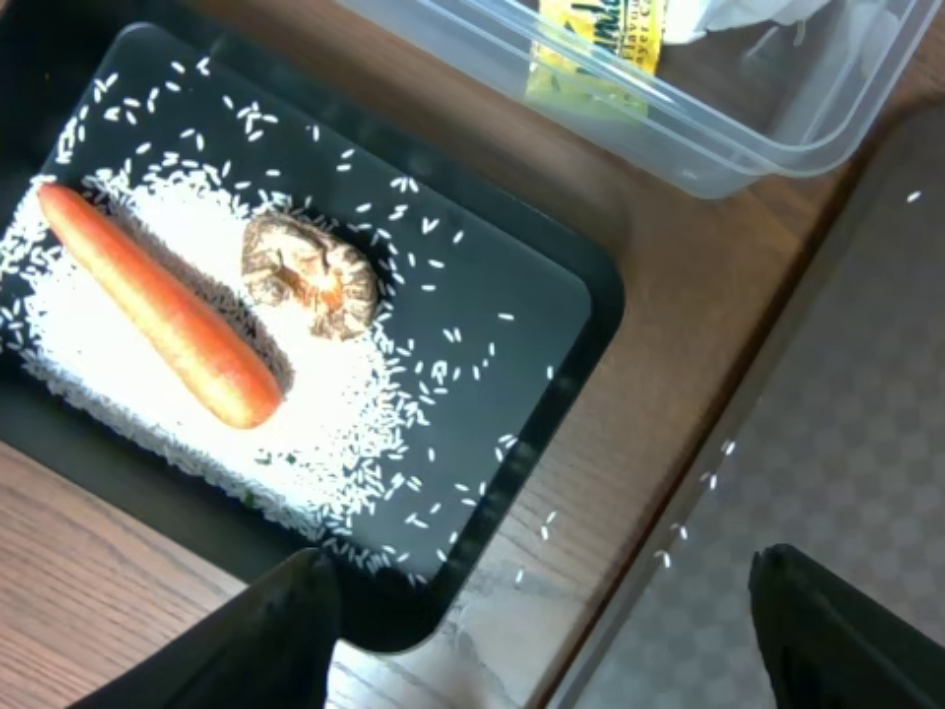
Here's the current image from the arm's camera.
[INFO] fingertip proximity winner the orange carrot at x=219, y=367 vs the black tray at x=44, y=52: the orange carrot
